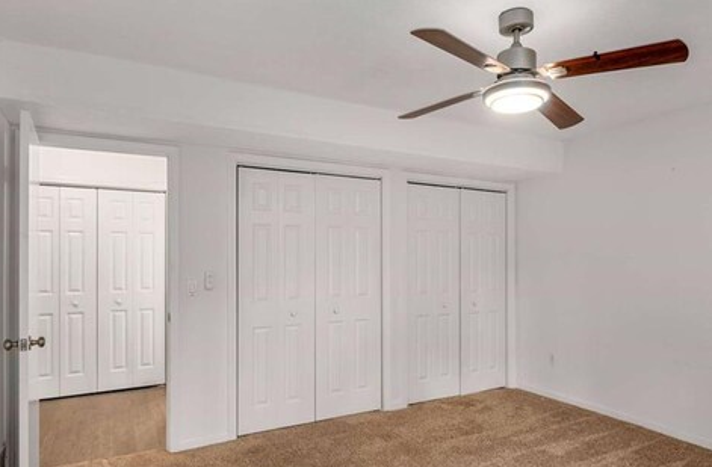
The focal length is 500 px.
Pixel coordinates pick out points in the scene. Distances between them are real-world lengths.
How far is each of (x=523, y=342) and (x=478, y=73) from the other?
2.90 m

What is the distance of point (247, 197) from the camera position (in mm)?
3763

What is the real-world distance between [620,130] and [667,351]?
1.73m

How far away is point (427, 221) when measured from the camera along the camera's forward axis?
448cm

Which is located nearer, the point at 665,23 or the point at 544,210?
the point at 665,23

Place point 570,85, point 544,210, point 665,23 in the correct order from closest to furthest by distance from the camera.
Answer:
point 665,23 → point 570,85 → point 544,210

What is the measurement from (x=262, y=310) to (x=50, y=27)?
6.81ft

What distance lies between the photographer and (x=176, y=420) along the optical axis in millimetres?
3390

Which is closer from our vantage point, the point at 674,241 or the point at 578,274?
the point at 674,241

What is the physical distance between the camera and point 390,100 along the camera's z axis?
342 cm

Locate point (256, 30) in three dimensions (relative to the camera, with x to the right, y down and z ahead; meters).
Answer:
(-0.46, -0.94, 2.48)

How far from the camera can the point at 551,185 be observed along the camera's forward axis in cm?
448

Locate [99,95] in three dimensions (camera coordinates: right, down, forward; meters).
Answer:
(-1.34, -0.71, 2.85)

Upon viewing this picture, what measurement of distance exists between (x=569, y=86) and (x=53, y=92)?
9.36 ft

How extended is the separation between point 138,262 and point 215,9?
339cm

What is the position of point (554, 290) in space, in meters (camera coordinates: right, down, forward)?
(1.81, 0.52, 4.39)

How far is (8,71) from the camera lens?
8.82ft

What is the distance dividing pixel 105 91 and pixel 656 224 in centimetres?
367

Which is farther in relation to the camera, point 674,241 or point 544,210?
point 544,210

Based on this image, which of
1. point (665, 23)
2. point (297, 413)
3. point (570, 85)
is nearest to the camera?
point (665, 23)

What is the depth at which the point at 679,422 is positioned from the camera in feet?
10.7

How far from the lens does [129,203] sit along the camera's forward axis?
199 inches

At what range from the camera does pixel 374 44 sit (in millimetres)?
2568
